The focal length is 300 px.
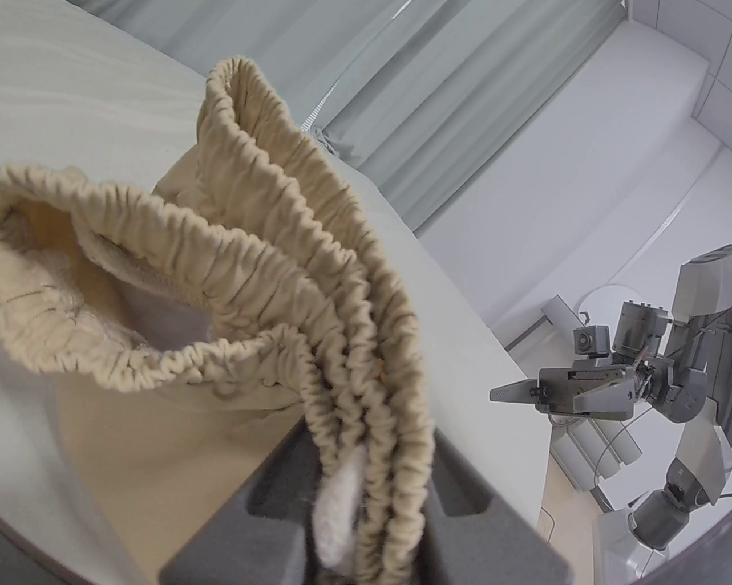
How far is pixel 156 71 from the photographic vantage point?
50.2cm

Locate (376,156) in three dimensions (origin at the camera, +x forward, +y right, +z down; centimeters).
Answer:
(153.9, 6.3, -75.7)

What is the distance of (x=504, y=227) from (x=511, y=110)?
2.699 feet

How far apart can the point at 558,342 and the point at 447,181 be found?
163.6 cm

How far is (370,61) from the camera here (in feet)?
3.38

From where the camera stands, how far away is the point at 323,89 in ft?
3.50

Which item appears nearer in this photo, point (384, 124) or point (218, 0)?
point (218, 0)

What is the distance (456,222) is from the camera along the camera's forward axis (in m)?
2.13

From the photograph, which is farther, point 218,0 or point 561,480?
point 561,480

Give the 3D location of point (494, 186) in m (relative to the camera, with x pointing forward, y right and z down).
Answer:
(1.981, 0.956, -0.759)

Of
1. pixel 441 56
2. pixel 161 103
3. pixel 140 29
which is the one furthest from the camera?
pixel 441 56

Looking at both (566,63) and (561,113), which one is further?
(561,113)

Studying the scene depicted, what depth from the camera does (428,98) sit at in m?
1.33

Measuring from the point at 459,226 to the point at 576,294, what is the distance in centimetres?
111.2

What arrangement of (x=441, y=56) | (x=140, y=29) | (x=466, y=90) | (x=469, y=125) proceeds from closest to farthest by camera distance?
(x=140, y=29)
(x=441, y=56)
(x=466, y=90)
(x=469, y=125)

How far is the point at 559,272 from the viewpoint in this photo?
6.654 feet

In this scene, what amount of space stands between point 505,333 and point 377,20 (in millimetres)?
2227

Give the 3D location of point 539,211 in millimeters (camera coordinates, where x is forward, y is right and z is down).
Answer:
(1886, 1250, -550)

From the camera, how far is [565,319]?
6.460 ft

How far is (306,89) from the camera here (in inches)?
40.45

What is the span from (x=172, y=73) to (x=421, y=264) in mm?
981

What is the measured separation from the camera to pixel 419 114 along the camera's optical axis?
140.0cm

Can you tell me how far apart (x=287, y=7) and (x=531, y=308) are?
2.39 metres
